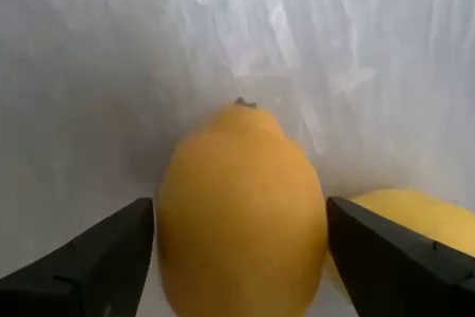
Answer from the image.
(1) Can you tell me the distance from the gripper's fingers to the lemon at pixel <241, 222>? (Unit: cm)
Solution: Measured from the fingertips, the lemon at pixel <241, 222> is 2.7 centimetres away.
